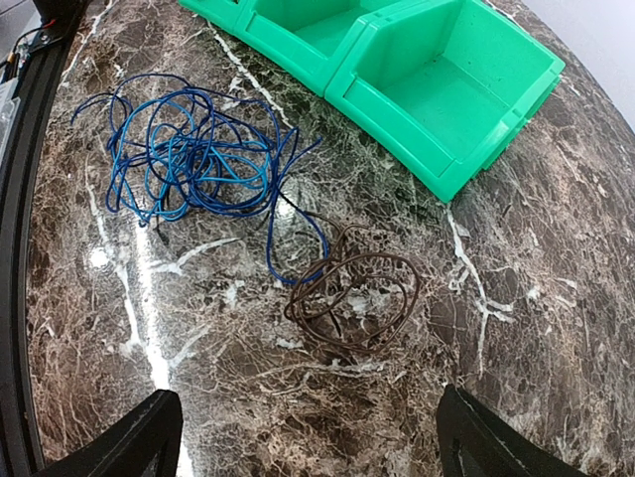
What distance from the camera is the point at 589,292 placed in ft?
0.702

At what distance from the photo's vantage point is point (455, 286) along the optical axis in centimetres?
21.5

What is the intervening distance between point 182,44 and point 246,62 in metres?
0.086

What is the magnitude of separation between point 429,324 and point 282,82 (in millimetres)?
232

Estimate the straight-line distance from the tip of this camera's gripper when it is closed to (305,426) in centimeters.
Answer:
10.3

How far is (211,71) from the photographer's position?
28.8cm

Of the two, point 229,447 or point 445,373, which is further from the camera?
point 445,373

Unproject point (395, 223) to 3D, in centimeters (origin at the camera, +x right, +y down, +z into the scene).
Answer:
(6.0, -1.1, 23.2)

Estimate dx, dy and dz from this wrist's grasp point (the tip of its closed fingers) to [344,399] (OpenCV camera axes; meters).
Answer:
(0.021, 0.043, 0.093)

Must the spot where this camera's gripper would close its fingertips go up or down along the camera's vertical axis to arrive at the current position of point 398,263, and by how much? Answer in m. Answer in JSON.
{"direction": "up", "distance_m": 0.036}

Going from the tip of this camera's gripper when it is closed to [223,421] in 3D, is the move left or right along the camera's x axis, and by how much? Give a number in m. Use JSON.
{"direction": "left", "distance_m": 0.051}

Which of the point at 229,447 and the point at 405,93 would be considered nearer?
the point at 229,447

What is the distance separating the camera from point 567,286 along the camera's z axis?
216mm

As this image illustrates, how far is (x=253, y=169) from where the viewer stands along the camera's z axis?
0.245 m

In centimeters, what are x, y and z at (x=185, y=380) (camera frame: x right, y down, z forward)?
(-7.5, 8.6, 18.7)

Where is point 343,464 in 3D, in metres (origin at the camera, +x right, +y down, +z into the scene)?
(0.021, 0.133, 0.170)

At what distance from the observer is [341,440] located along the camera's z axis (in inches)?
6.94

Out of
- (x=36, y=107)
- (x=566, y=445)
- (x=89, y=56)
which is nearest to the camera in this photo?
(x=566, y=445)

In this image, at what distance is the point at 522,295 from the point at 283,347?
0.174 metres

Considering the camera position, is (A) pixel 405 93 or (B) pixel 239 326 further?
(A) pixel 405 93

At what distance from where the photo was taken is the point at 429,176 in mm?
210

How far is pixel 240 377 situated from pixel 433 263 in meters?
0.145

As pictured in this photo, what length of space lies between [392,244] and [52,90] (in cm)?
39.2

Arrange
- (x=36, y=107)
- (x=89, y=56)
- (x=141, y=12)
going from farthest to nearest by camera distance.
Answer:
1. (x=141, y=12)
2. (x=89, y=56)
3. (x=36, y=107)

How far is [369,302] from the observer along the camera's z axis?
210mm

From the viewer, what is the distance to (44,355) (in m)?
0.184

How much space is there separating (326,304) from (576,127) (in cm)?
34.5
